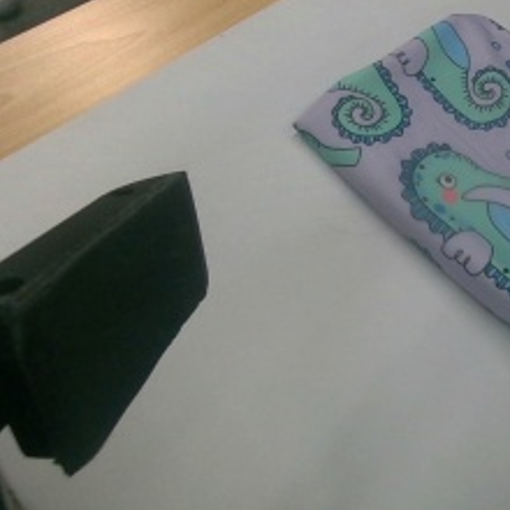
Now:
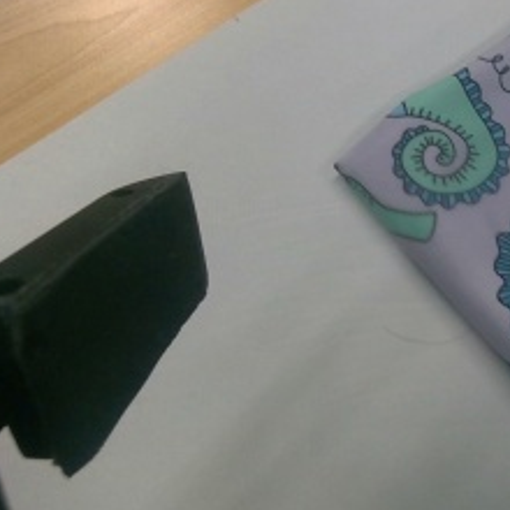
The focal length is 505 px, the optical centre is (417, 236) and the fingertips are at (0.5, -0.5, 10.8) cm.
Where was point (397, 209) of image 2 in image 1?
[335, 147]
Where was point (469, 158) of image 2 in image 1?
[383, 116]
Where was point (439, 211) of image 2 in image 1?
[363, 146]
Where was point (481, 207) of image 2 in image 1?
[390, 144]
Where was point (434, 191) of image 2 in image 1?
[359, 134]
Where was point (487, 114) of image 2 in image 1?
[395, 89]
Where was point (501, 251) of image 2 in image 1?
[404, 170]
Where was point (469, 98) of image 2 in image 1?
[383, 79]
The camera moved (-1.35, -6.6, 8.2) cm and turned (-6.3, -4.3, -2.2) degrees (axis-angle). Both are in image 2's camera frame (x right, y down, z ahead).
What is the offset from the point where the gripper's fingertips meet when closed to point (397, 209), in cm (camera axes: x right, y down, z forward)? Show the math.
In image 1: (335, 147)
Lens distortion: small
Without the rotation = (335, 147) rotated by (6.3, 4.3, 2.2) degrees = (377, 87)
Disparity in y = 87 − 209 = -122 px
Pixels from centre = 87 − 236 = -149 px
Depth = (focal length × move down − pixels from centre × move ahead) ÷ disparity = (505 × (-6.6) − (-149) × 8.2) ÷ (-122) = (-3333 − (-1221.8)) ÷ (-122) = -2111.2 ÷ (-122) = 17.3 cm
Right of the camera = (x − centre x) × depth ÷ focal length = (397 − 417) × 17.3 ÷ 505 = -0.7 cm
Down from the camera = (y − centre y) × depth ÷ focal length = (209 − 236) × 17.3 ÷ 505 = -0.9 cm
From the fingertips = (right, down, depth) − fingertips = (-0.7, -0.9, 17.3) − (0.5, -0.5, 10.8) = (-1.2, -0.4, 6.5) cm
Would the fingertips close on that exact spot? no
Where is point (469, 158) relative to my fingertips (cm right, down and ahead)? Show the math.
In image 1: (383, 116)
Lens distortion: small
Without the rotation = (383, 116) rotated by (6.3, 4.3, 2.2) degrees = (426, 55)
Disparity in y = 55 − 158 = -103 px
Pixels from centre = 55 − 236 = -181 px
Depth = (focal length × move down − pixels from centre × move ahead) ÷ disparity = (505 × (-6.6) − (-181) × 8.2) ÷ (-103) = (-3333 − (-1484.2)) ÷ (-103) = -1848.8 ÷ (-103) = 17.9 cm
Right of the camera = (x − centre x) × depth ÷ focal length = (469 − 417) × 17.9 ÷ 505 = 1.8 cm
Down from the camera = (y − centre y) × depth ÷ focal length = (158 − 236) × 17.9 ÷ 505 = -2.8 cm
From the fingertips = (right, down, depth) − fingertips = (1.8, -2.8, 17.9) − (0.5, -0.5, 10.8) = (1.3, -2.3, 7.1) cm
Would the fingertips close on that exact spot? no
